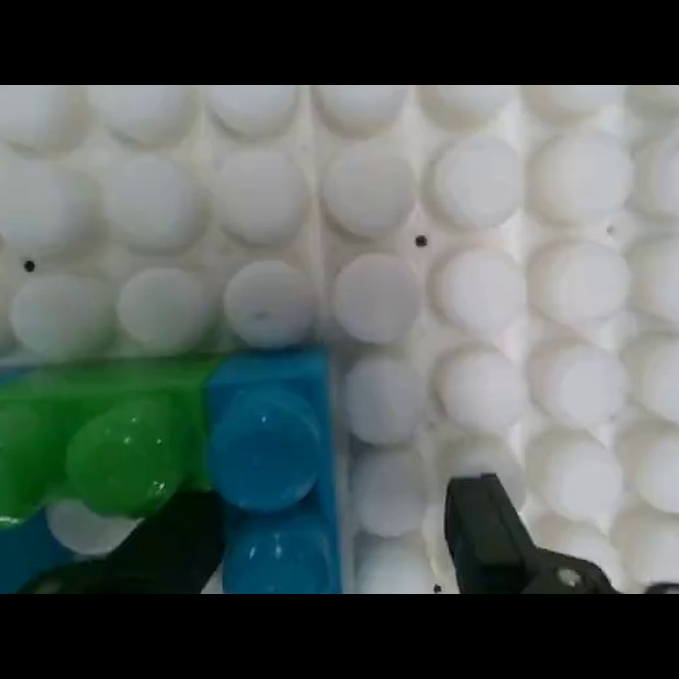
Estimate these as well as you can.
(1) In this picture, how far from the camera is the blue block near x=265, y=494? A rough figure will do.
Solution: It's roughly 5 inches from the lens.
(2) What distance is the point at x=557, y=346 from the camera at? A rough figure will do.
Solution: Roughly 6 inches from the viewpoint.
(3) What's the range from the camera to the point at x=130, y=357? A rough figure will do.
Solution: 6 inches.
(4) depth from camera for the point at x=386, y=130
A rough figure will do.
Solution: The camera is 6 inches from the point at x=386, y=130.
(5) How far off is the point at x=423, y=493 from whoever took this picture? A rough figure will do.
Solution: The point at x=423, y=493 sits about 6 inches away.
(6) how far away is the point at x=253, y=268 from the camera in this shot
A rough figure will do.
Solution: It's about 6 inches away.
